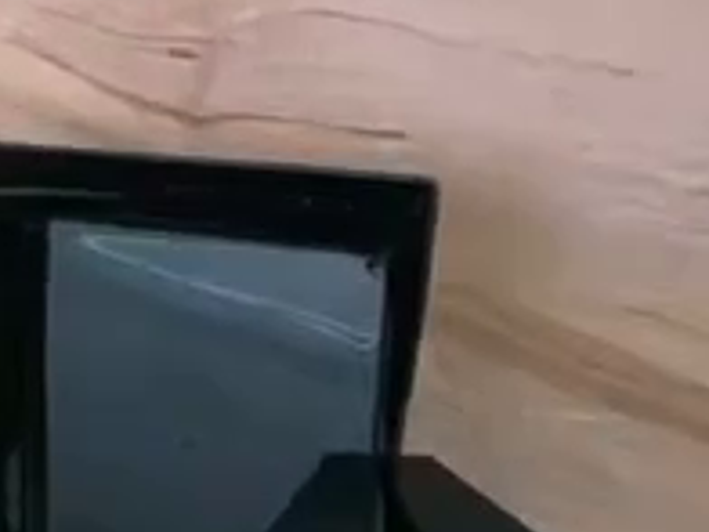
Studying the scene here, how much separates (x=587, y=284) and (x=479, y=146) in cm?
1.7

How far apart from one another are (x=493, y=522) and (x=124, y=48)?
0.227 feet

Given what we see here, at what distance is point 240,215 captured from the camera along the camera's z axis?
0.119m

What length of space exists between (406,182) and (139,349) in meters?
0.035

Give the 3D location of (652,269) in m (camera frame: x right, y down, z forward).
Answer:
(0.027, 0.000, 0.109)

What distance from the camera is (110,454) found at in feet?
0.419

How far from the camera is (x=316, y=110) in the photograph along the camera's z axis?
0.120 m

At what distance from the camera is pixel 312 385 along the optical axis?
11.8 centimetres

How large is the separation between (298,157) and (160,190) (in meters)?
0.015

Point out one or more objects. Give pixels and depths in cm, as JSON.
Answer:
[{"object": "small square black plate", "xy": [153, 428], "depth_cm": 12.6}]

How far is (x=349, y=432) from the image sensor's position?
117 mm

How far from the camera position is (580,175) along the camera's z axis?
0.111m

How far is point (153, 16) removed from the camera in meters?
0.127

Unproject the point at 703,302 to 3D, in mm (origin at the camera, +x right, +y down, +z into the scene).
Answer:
(31, 3, 107)

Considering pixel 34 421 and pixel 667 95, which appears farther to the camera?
pixel 34 421

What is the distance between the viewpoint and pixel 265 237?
11.8 centimetres
